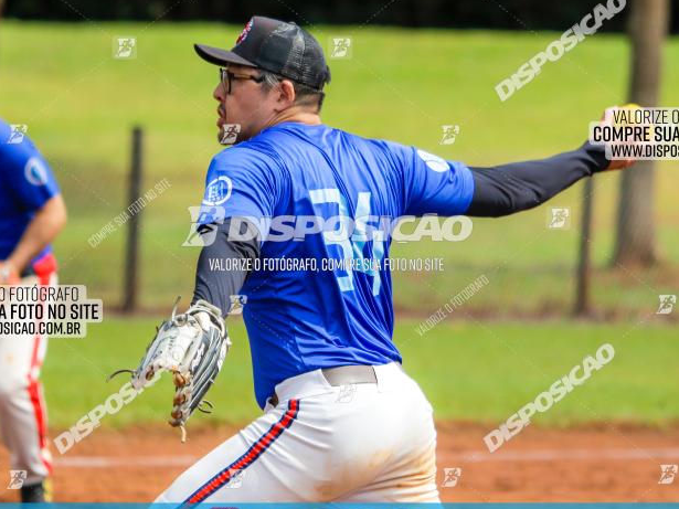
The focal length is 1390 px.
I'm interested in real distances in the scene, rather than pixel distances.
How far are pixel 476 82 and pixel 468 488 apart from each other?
2425 cm

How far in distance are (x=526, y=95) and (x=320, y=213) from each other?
1117 inches

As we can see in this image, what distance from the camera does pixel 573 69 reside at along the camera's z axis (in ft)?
110

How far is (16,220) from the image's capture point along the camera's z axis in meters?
7.55

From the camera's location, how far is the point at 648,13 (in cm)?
1986

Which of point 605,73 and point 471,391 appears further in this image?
point 605,73

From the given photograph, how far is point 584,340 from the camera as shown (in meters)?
15.1

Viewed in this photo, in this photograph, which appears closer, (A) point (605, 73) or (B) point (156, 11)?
(A) point (605, 73)

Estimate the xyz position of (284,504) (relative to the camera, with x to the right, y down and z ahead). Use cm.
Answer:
(-17, 78, 434)

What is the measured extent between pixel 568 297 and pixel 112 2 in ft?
85.3

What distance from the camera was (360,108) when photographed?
1221 inches

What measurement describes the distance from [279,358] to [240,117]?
81cm

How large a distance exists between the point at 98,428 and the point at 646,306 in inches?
334

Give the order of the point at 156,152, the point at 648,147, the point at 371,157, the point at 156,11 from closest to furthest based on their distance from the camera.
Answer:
1. the point at 371,157
2. the point at 648,147
3. the point at 156,152
4. the point at 156,11

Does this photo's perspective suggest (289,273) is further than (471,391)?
No

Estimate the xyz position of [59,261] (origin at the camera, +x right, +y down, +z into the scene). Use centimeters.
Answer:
(-350, 8, 1735)

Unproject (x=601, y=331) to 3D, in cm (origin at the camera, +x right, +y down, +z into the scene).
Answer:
(297, 88, 1581)

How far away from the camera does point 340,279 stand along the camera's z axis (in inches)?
172

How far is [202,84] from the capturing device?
3123 cm

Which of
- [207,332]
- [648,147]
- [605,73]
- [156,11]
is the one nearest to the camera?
[207,332]

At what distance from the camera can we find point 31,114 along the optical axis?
2930 cm

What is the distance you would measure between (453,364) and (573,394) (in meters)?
1.68

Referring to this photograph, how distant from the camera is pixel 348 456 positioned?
13.9ft
